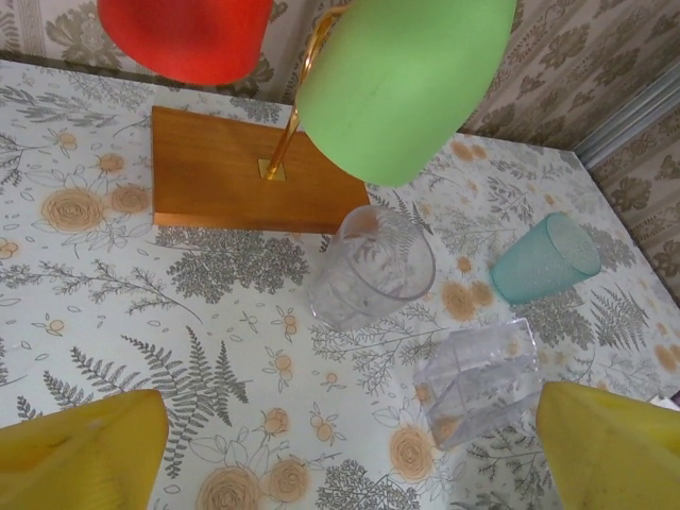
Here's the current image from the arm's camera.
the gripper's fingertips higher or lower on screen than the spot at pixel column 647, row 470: higher
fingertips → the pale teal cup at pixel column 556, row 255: 0.377 metres
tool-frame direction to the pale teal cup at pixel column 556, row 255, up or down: down
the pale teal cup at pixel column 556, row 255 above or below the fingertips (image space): above
